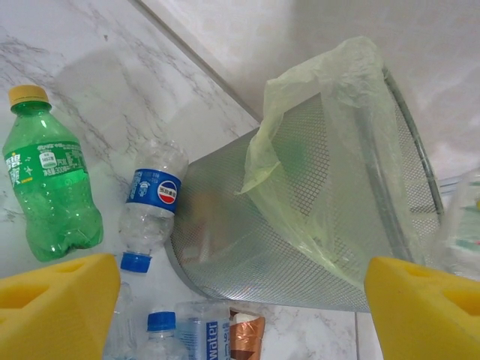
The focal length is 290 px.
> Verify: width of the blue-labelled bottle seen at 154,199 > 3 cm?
Yes.
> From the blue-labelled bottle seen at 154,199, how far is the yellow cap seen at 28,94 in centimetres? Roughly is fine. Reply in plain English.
Close to 15 cm.
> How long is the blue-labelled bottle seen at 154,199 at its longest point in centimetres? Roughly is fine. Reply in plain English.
It's about 16 cm long.
